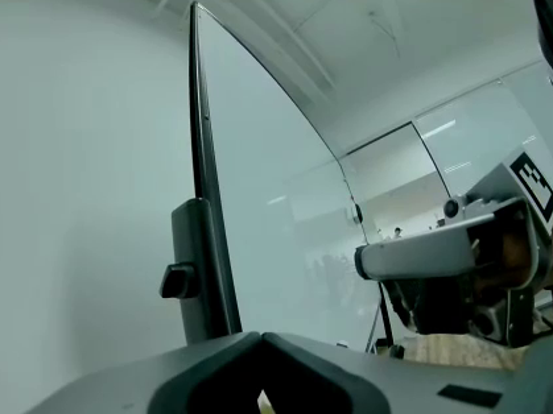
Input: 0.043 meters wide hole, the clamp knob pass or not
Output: yes
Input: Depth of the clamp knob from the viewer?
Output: 0.115 meters
